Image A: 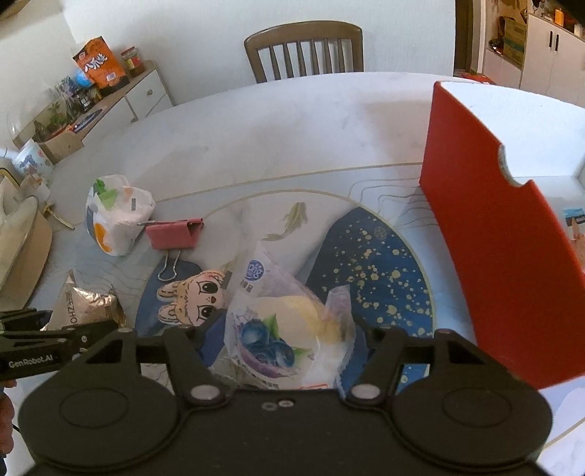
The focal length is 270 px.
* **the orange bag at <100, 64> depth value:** 0.68 m
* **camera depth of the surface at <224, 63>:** 0.94 m
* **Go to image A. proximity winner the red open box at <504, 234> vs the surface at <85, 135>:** the red open box at <504, 234>
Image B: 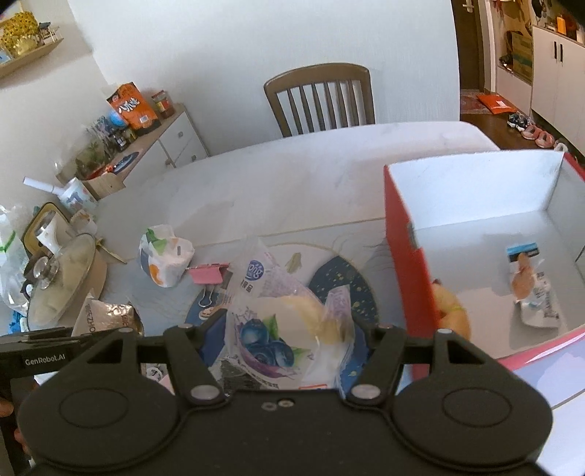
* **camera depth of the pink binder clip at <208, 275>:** 0.37 m
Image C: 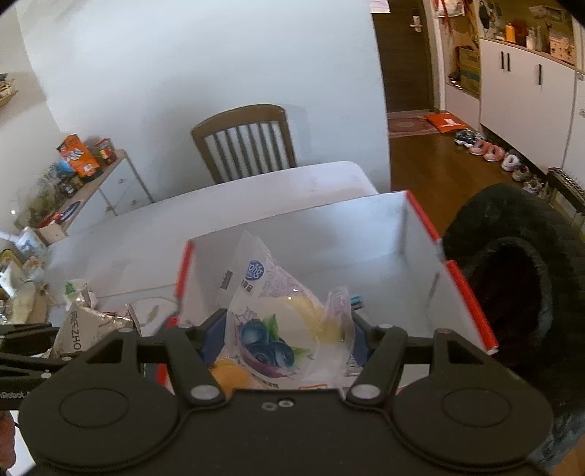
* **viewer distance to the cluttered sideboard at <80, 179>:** 1.05 m
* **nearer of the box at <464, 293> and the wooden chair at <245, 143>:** the box
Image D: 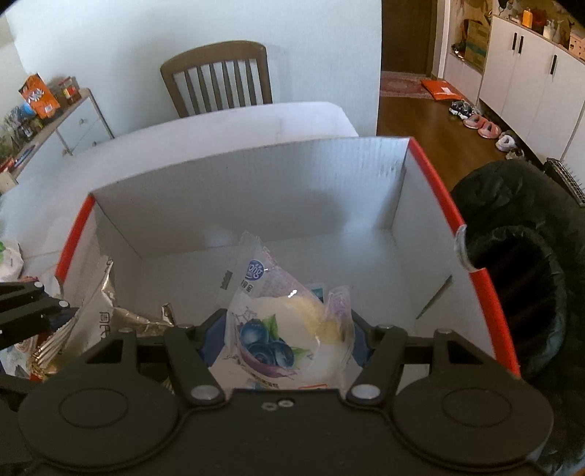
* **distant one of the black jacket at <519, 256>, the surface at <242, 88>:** the surface at <242, 88>
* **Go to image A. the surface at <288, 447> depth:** 0.04 m
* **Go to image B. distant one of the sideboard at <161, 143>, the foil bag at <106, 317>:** the sideboard
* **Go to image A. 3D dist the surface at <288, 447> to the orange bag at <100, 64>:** 1.22 m
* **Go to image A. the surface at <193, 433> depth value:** 0.04 m
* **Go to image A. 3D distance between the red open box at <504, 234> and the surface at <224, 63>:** 1.19 m
